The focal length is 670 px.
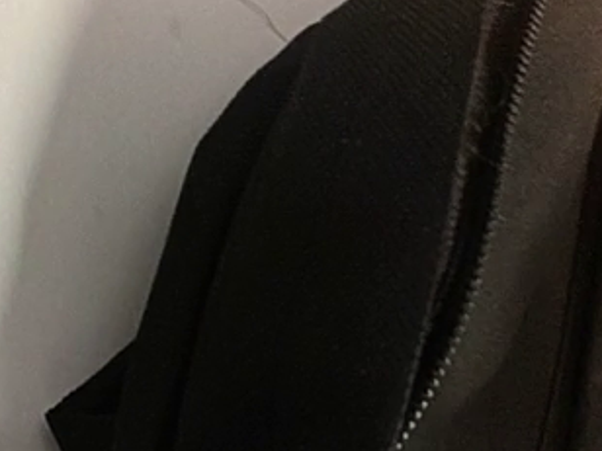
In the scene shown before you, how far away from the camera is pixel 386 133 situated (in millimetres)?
86

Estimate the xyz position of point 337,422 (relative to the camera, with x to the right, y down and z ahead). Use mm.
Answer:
(5, 24, 80)

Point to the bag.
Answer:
[516, 323]

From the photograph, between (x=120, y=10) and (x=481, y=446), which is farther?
(x=481, y=446)

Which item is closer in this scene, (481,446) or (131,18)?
(131,18)

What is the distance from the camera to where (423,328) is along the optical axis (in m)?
0.08

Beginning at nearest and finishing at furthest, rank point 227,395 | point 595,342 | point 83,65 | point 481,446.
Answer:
point 227,395 < point 83,65 < point 481,446 < point 595,342

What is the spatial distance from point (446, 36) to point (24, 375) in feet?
0.29

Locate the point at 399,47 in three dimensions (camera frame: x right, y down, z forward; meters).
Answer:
(0.014, -0.024, 0.088)

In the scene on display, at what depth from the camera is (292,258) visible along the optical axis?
88 millimetres

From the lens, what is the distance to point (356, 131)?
0.09 metres

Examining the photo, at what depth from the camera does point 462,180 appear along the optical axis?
83 millimetres

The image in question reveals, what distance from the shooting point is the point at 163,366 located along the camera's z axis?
0.10m

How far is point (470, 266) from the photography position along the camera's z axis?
0.08 m

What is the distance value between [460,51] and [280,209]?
3.2 centimetres

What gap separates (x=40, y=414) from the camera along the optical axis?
4.30 inches

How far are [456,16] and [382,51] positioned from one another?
0.01 m
